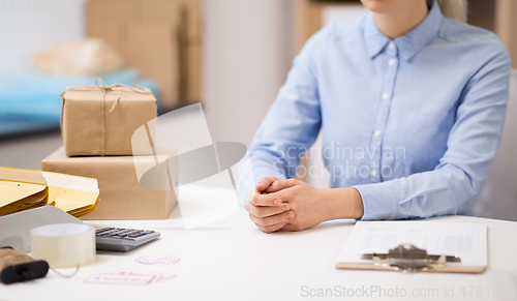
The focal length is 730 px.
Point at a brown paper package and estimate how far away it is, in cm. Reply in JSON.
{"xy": [116, 186], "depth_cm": 145.1}
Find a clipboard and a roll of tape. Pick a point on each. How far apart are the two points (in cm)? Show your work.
Clipboard: pixel (416, 247), depth: about 119.4 cm
Roll of tape: pixel (63, 244), depth: about 115.9 cm
Gap across the image: about 56.9 cm
Depth gap = 119.4 - 115.9 = 3.5 cm
Straight-line distance = sqrt(gap across the image^2 + depth gap^2) = sqrt(56.9^2 + 3.5^2) = 57.0 cm
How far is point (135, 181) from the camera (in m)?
1.45
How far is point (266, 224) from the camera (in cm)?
134.9
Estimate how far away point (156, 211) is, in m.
1.46
